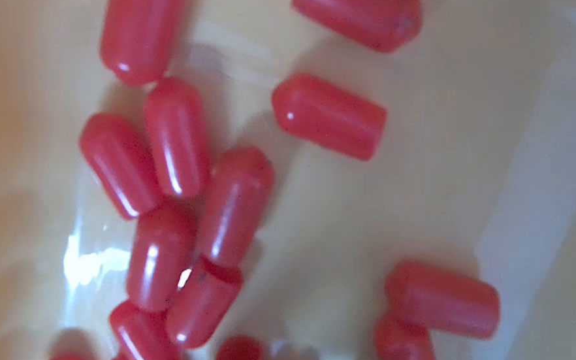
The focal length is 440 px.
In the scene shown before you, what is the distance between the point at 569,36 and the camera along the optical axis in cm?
6.8

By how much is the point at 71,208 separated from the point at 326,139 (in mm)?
52

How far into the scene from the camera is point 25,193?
0.081 m

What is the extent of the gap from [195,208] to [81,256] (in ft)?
0.093

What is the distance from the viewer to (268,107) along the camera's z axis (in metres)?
0.075

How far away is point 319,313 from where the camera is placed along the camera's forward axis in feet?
0.293

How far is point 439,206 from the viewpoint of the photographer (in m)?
0.079

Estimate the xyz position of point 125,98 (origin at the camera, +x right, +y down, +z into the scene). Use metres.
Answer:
(-0.029, -0.014, 0.077)

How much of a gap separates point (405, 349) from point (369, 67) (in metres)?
0.048

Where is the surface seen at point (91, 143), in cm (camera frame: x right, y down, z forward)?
(-3.4, -0.6, 7.6)

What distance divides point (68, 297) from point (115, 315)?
0.039 ft

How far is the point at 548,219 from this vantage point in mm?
79

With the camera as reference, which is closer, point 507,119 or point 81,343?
point 507,119

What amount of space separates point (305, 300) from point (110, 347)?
45mm

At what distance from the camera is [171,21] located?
69 millimetres

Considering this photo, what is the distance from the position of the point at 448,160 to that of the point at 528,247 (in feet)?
0.072

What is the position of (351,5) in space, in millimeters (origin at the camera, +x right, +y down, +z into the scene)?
(9, -24, 64)

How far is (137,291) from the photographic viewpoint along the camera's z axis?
83mm

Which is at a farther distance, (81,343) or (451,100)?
(81,343)

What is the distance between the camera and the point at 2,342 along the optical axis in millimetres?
89

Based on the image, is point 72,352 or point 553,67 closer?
point 553,67
